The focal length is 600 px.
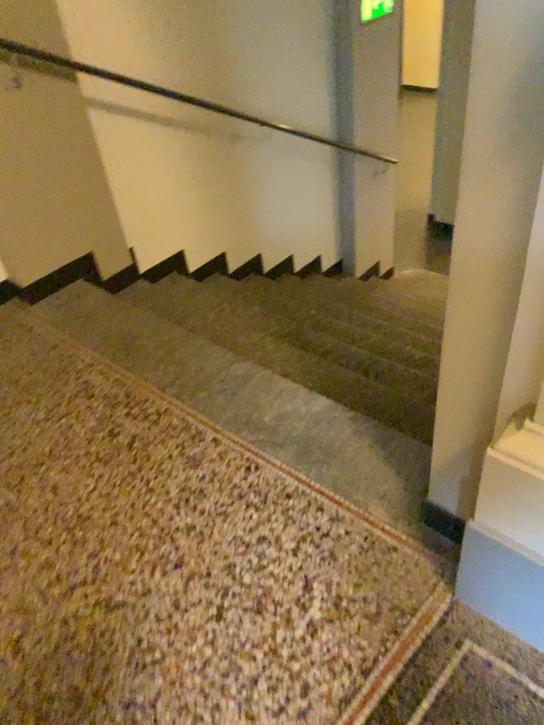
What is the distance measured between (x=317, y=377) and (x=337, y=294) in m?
1.68

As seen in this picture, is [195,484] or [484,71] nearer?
[484,71]

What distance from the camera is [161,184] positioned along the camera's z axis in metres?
3.09

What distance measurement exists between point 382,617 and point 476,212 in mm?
926

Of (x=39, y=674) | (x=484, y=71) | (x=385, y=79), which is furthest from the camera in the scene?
(x=385, y=79)

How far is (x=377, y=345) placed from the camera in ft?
9.37

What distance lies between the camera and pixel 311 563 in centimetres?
150

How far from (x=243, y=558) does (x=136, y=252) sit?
2021 mm

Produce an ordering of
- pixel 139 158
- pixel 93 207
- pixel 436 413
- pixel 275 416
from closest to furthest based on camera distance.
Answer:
pixel 436 413 → pixel 275 416 → pixel 93 207 → pixel 139 158

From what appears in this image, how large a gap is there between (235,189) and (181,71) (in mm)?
776

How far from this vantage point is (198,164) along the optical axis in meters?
3.25

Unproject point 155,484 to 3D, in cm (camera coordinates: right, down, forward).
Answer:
(-34, 38, 175)

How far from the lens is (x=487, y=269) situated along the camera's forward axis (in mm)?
989

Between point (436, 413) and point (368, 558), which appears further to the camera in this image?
point (368, 558)

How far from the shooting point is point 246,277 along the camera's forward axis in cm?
378

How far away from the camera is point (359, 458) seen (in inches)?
68.5

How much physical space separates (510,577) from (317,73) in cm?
340

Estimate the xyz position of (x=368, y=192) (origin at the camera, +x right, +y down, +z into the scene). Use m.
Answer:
(0.72, -1.19, 4.39)

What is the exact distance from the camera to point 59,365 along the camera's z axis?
7.38ft

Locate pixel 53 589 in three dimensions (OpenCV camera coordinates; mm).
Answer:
(-551, 596, 1521)

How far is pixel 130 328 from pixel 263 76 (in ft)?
6.11

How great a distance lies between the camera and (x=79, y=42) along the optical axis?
2475 mm

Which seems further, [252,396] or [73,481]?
[252,396]
